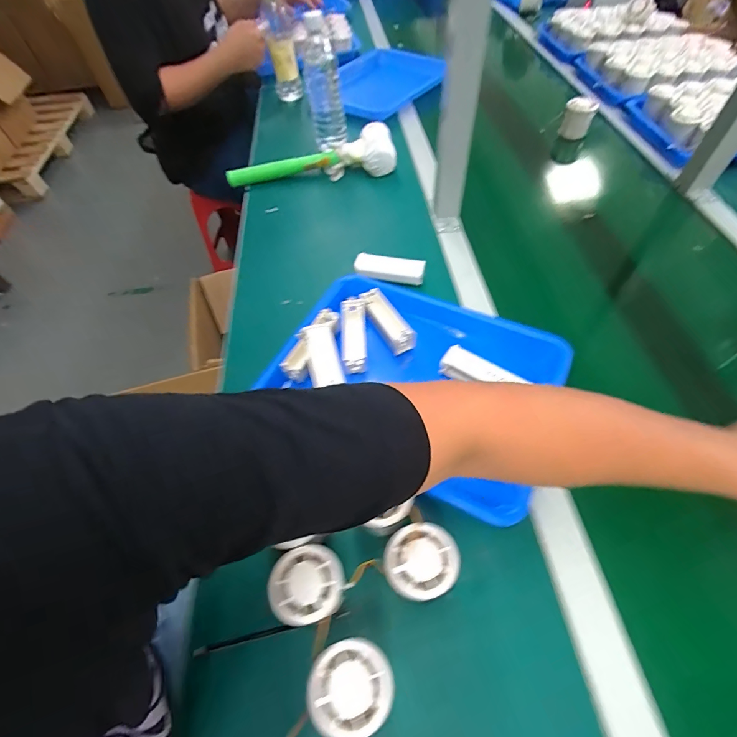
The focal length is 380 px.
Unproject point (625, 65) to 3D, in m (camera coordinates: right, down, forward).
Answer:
(0.547, -0.646, 0.809)

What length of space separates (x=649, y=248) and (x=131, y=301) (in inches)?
74.98

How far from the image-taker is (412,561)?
0.33 m

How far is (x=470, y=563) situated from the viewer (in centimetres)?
37.0

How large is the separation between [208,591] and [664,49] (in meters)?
1.30

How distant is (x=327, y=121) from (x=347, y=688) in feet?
2.90

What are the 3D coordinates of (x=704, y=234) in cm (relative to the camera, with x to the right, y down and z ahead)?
(59.1, -23.6, 66.8)

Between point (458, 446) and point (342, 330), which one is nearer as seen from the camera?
point (458, 446)

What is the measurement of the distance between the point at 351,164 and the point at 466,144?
0.27m

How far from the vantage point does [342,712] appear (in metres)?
0.28

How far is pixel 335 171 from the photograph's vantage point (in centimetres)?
75.2

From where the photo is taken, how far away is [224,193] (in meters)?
1.28

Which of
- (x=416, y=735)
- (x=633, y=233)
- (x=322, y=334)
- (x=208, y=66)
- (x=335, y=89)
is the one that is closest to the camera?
(x=416, y=735)

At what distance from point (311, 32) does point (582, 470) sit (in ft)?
2.56

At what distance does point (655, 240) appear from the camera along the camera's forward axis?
0.77 metres

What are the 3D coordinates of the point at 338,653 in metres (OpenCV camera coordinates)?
(-0.024, 0.223, 0.296)

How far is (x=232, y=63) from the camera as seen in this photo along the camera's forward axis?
1.00 m

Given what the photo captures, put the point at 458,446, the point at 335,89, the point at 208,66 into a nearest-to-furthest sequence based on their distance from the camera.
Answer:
the point at 458,446 < the point at 335,89 < the point at 208,66

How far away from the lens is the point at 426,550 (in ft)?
1.09

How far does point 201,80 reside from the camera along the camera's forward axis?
1.01 m

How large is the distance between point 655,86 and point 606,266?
37.8 centimetres

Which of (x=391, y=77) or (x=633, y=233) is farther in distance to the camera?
(x=391, y=77)

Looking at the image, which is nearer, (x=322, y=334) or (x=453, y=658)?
(x=453, y=658)
